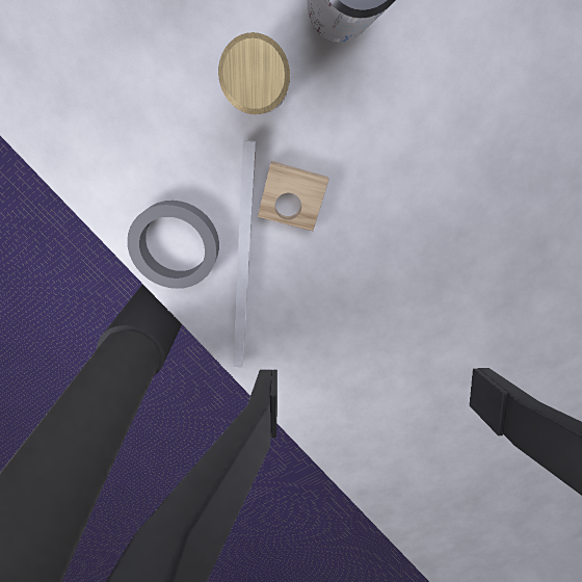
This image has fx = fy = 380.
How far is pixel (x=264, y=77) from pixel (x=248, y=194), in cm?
approx. 16.1 cm
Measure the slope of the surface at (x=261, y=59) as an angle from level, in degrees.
approx. 0 degrees
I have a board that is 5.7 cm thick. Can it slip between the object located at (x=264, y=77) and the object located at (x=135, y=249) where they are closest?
yes
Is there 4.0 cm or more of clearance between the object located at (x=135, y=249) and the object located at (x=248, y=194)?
no
